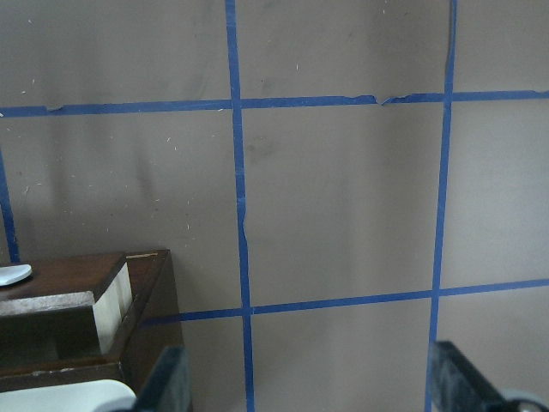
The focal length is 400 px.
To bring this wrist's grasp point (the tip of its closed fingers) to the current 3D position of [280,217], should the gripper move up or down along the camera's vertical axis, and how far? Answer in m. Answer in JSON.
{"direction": "up", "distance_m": 0.046}

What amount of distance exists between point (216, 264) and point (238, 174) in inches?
4.23

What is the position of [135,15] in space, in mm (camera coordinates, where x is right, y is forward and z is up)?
(-137, 388, 188)

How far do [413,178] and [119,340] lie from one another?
353mm

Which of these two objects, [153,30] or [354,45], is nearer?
[153,30]

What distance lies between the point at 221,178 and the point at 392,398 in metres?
0.372

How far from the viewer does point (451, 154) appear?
18.26 inches

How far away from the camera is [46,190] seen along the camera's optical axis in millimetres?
415

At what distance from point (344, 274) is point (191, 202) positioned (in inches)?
7.85

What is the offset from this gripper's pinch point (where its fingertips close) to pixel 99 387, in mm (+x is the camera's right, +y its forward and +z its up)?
(-120, 83, -53)

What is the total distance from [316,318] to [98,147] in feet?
1.038

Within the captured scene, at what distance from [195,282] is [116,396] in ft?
0.709

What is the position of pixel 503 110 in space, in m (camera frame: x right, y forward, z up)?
(0.263, 0.460, 0.112)

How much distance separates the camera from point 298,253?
467 millimetres

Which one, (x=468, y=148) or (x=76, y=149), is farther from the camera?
(x=468, y=148)

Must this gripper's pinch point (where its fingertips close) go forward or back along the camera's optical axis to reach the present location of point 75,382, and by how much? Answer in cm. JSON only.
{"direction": "forward", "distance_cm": 8.2}

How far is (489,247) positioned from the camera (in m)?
0.498

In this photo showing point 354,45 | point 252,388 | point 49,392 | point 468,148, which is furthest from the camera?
point 252,388

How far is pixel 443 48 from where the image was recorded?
1.424 ft

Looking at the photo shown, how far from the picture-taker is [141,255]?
1.417 ft

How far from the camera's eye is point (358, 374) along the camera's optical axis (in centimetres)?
51.6

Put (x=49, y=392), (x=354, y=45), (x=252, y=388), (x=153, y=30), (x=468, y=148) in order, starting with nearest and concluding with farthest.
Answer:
(x=49, y=392), (x=153, y=30), (x=354, y=45), (x=468, y=148), (x=252, y=388)

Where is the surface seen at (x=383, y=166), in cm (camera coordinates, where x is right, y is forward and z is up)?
(12.4, 45.6, 4.7)

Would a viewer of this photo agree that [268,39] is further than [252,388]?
No

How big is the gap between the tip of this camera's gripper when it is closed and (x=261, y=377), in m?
0.372

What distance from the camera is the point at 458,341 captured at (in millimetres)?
524

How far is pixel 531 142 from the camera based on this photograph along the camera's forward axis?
47.4 cm
